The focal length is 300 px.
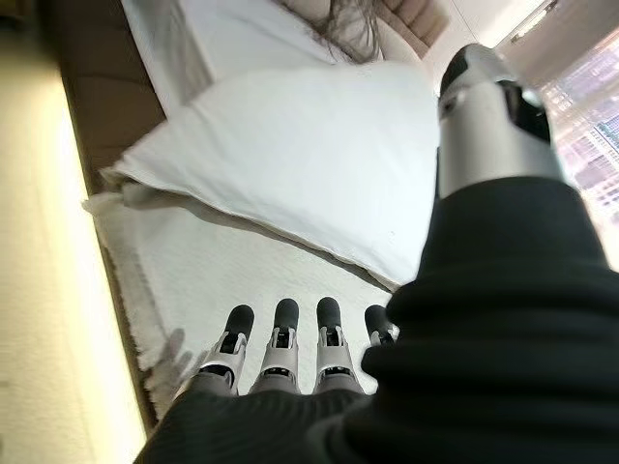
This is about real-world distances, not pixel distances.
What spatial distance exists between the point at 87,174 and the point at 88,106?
16.2cm

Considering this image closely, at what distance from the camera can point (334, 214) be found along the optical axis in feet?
1.460

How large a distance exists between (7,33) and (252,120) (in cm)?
84.1

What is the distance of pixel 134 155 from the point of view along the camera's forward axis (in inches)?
17.42

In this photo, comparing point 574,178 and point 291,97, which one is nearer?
point 291,97

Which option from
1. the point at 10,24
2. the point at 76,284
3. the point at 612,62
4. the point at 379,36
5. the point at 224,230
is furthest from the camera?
the point at 612,62

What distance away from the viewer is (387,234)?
0.477 metres

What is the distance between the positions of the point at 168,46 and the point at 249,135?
455 mm

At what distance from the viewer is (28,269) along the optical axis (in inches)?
21.01

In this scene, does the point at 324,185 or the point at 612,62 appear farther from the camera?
the point at 612,62

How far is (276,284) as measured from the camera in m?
0.404

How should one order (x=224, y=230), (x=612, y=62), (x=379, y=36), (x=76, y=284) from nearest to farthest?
(x=224, y=230) → (x=76, y=284) → (x=379, y=36) → (x=612, y=62)

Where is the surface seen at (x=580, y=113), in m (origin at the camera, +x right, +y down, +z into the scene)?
(2.218, -1.008, 2.408)

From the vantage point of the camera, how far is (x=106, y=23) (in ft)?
2.357

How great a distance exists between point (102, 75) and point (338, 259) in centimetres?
64.9

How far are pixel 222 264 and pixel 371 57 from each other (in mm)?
1368

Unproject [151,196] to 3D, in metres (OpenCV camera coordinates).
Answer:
(-0.233, -0.060, 0.443)

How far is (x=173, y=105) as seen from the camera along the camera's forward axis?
2.253ft

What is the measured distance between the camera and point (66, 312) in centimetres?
53.3

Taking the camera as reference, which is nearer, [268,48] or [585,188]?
[268,48]

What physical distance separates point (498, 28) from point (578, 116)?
3.190 ft

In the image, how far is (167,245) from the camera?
422mm

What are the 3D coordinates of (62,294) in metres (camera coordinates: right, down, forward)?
(-0.449, 0.105, 0.543)
